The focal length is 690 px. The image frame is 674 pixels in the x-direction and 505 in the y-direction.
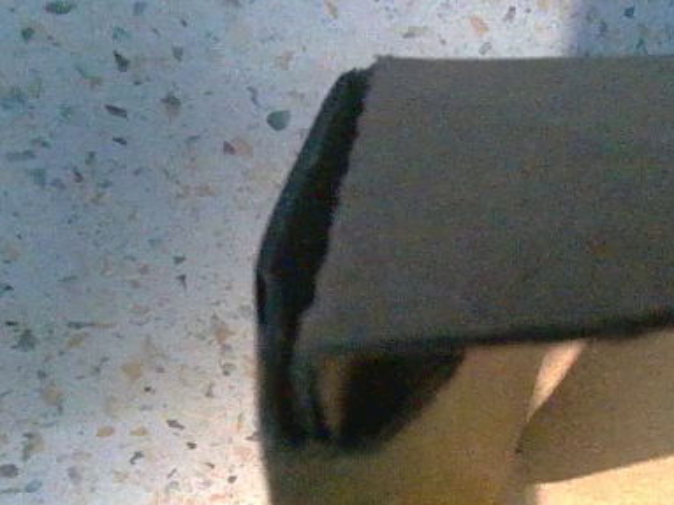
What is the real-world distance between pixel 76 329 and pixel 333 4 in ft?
0.20

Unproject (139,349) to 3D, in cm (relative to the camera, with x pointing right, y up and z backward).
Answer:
(-3.0, -1.5, -10.8)

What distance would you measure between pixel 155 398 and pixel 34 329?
0.066 ft

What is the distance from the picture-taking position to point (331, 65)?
0.354 feet

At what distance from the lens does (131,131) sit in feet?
0.33

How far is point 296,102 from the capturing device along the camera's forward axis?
0.353ft

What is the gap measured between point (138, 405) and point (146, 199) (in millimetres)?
32

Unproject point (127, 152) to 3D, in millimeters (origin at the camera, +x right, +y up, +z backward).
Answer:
(-29, 14, -102)

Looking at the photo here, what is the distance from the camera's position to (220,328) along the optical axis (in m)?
0.11

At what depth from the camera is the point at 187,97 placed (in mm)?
103

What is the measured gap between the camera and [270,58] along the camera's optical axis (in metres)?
0.10

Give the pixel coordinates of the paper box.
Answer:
[652, 208]

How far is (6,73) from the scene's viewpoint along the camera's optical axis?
0.10 m

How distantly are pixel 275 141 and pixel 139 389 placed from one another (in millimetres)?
44

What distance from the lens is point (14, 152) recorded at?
0.10 m
